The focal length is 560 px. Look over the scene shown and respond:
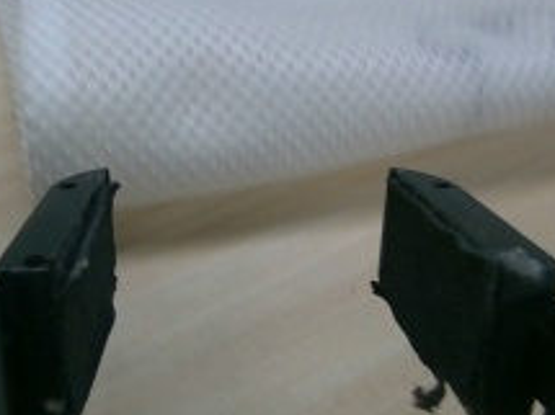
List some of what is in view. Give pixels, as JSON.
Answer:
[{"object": "cloth", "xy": [380, 29]}]

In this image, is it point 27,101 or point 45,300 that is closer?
point 45,300

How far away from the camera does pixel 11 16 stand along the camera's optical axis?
17.1cm

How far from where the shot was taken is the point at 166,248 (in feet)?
0.525

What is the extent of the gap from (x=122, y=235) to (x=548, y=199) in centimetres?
14.7

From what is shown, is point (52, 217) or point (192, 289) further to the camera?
point (192, 289)

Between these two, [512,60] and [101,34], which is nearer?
[101,34]

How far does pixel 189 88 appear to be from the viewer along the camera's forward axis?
0.146 m

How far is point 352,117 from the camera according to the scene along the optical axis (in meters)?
0.165

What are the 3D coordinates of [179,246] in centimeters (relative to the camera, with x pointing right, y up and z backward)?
(-2.9, -1.1, -16.1)

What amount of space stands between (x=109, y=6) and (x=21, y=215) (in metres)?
0.065

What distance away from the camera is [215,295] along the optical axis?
0.516 feet

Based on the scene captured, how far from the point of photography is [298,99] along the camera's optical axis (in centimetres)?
15.7

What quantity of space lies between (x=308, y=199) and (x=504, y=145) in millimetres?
83

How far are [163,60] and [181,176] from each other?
0.033 meters

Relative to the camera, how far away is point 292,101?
0.514 feet

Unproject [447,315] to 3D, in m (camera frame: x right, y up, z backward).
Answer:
(0.024, -0.015, -0.085)

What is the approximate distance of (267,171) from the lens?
0.166m
